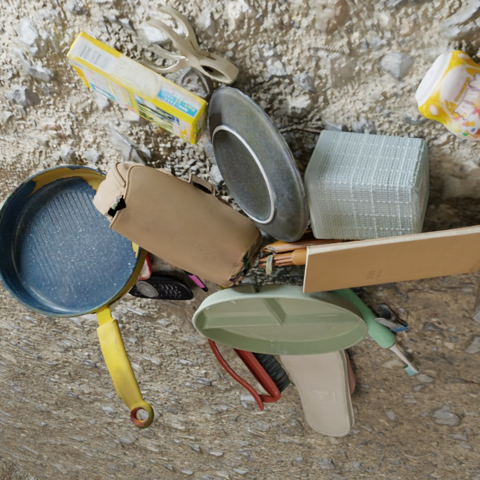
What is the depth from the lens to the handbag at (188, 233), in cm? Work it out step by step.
Opposite edges: (106, 174), (254, 259)
Actual size across the line of sight ~ 20.3 cm
Size in pixels = sqrt((254 - 106)**2 + (259 - 174)**2) = 171 px
Focal length ~ 610 px
Distance = focal length * actual size / size in pixels = 610 * 20.3 / 171 = 72.4 cm
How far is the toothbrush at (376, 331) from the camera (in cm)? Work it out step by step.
Opposite edges: (336, 290), (418, 372)
Actual size across the line of sight ~ 16.5 cm
Size in pixels = sqrt((418 - 336)**2 + (372 - 290)**2) = 116 px
Distance = focal length * actual size / size in pixels = 610 * 16.5 / 116 = 86.8 cm
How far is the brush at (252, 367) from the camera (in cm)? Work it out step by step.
Opposite edges: (211, 340), (266, 402)
Actual size across the line of sight ~ 13.0 cm
Size in pixels = sqrt((266 - 211)**2 + (402 - 340)**2) = 83 px
Distance = focal length * actual size / size in pixels = 610 * 13.0 / 83 = 95.5 cm
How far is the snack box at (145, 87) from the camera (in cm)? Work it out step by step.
Opposite edges: (69, 49), (202, 124)
Actual size across the line of sight ~ 16.1 cm
Size in pixels = sqrt((202 - 69)**2 + (124 - 49)**2) = 153 px
Distance = focal length * actual size / size in pixels = 610 * 16.1 / 153 = 64.2 cm
